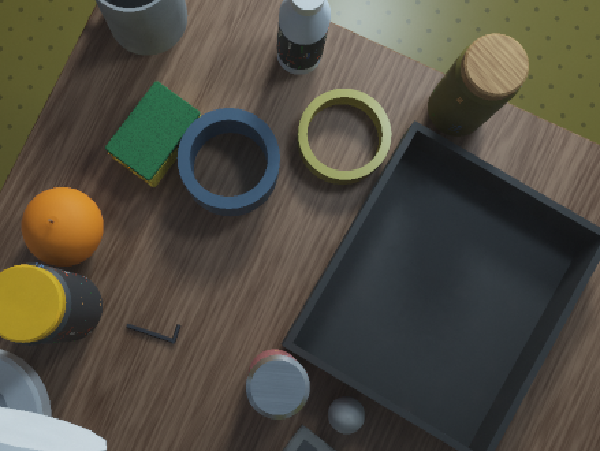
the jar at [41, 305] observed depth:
56.9 centimetres.
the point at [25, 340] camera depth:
56.5 centimetres.
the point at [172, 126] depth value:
70.5 centimetres.
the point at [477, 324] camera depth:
73.2 centimetres.
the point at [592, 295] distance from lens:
74.6 centimetres.
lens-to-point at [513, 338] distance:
73.2 centimetres.
